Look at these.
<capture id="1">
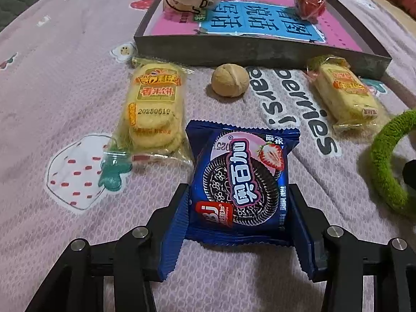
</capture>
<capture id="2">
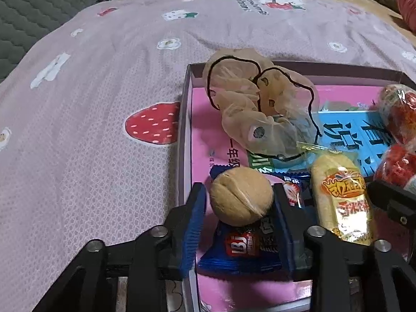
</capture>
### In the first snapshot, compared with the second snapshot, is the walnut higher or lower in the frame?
higher

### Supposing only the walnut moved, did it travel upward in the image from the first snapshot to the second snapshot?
no

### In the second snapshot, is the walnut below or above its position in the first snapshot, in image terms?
below

